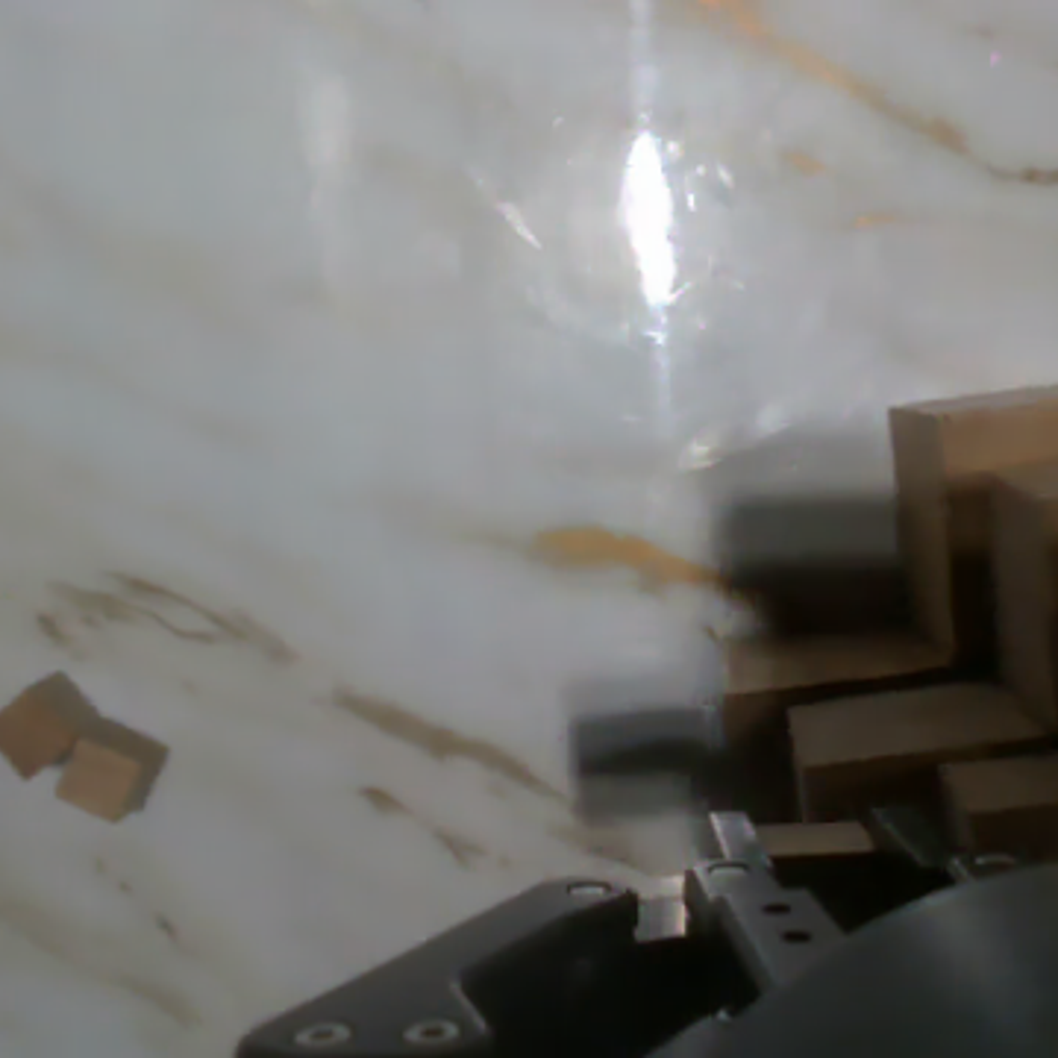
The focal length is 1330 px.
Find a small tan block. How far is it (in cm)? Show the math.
Pixel: (33, 730)
Edges: (17, 695), (67, 753)
Apparent span = √((67 − 17)² + (753 − 695)²) = 77 px
Actual span ≈ 2.1 cm
Depth = focal length × actual span ÷ apparent span = 1330 × 2.1 ÷ 77 = 36.3 cm
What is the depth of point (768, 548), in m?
0.368
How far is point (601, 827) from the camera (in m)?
0.383
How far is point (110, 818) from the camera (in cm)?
37.2
